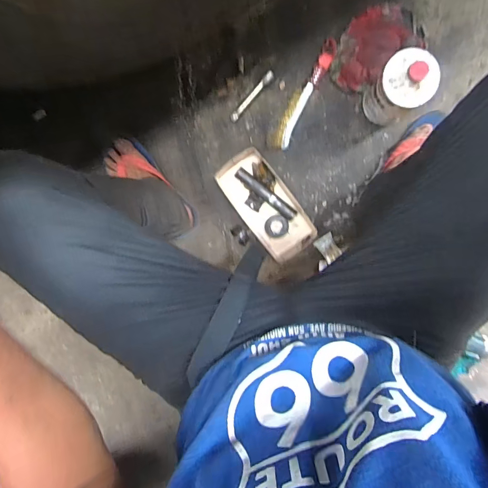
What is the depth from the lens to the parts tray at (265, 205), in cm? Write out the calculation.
Opposite edges: (231, 158), (301, 252)
True size parallel to the image plane ≈ 25.2 cm
Size in the image = √((301 - 231)² + (252 - 158)²) = 117 px
Focal length ≈ 380 px
Depth = focal length · true size / size in the image = 380 · 25.2 / 117 = 81.8 cm
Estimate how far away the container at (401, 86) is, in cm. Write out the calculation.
Opposite edges: (432, 54), (371, 122)
True size parallel to the image plane ≈ 16.4 cm
Size in the image = √((432 - 371)² + (122 - 54)²) = 91 px
Depth = focal length · true size / size in the image = 380 · 16.4 / 91 = 68.5 cm
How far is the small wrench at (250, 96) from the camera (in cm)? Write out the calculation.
Opposite edges: (273, 72), (231, 121)
True size parallel to the image plane ≈ 13.6 cm
Size in the image = √((273 - 231)² + (121 - 72)²) = 65 px
Depth = focal length · true size / size in the image = 380 · 13.6 / 65 = 79.5 cm
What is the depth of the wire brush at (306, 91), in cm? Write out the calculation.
Opposite edges: (333, 38), (275, 148)
True size parallel to the image plane ≈ 25.8 cm
Size in the image = √((333 - 275)² + (148 - 38)²) = 124 px
Depth = focal length · true size / size in the image = 380 · 25.8 / 124 = 79.1 cm
